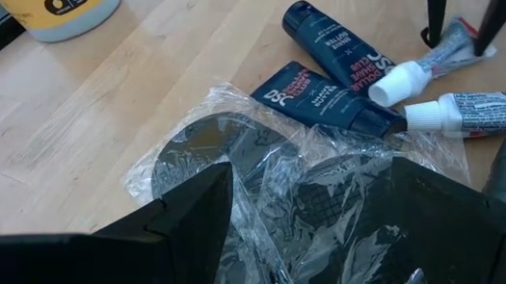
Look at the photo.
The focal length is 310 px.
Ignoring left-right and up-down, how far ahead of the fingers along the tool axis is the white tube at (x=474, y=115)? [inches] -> The white tube at (x=474, y=115): 2.0 inches.
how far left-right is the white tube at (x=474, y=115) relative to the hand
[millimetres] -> 88 millimetres right to line up with the white tube at (x=474, y=115).
